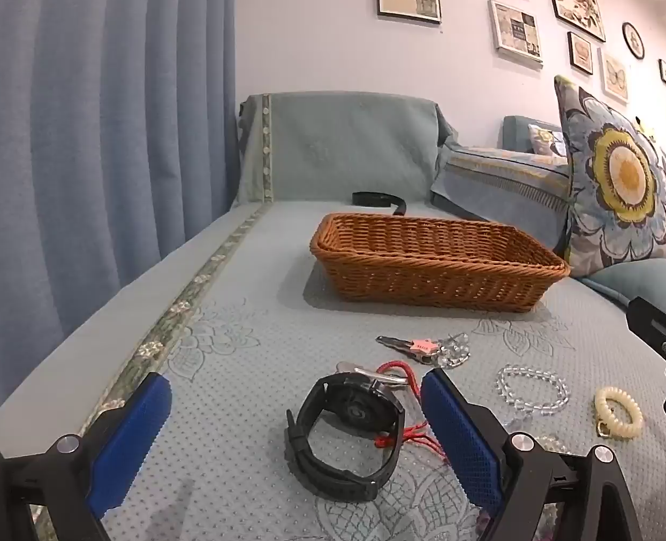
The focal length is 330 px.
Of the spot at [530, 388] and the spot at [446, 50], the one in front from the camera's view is the spot at [530, 388].
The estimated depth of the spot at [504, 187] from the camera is 0.769 metres.
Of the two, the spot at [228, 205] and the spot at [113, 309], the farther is the spot at [228, 205].
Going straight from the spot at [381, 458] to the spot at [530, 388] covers 0.139 metres.
